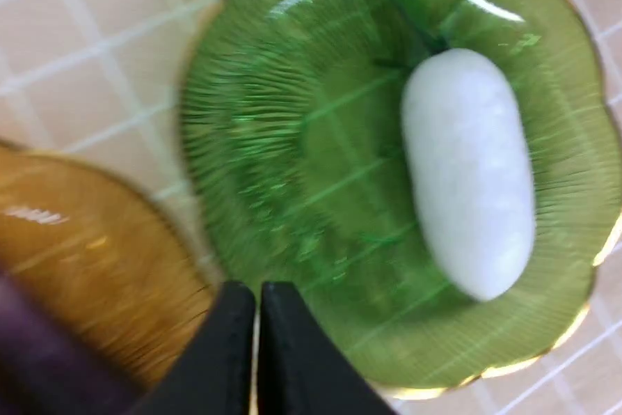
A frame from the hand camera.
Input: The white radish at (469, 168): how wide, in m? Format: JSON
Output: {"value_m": 0.059}
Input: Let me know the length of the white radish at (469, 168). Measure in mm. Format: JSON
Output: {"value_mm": 118}
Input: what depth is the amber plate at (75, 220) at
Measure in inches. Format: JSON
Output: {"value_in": 10.4}
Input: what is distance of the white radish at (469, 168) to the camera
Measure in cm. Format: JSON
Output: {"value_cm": 28.3}
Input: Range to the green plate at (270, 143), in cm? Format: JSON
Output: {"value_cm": 30.2}
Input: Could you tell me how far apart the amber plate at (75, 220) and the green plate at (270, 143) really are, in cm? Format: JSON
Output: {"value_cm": 9.8}
